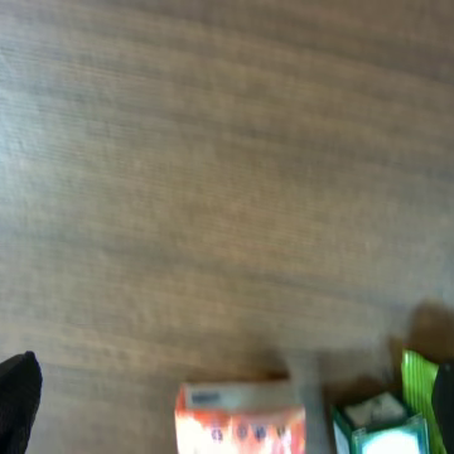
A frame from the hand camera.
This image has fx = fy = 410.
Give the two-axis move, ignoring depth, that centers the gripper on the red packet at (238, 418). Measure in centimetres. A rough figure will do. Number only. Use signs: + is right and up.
[0, -6]

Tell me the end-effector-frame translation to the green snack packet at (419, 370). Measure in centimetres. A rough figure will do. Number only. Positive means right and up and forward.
[8, -6, 6]

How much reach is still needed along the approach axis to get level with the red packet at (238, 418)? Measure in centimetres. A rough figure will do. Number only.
4

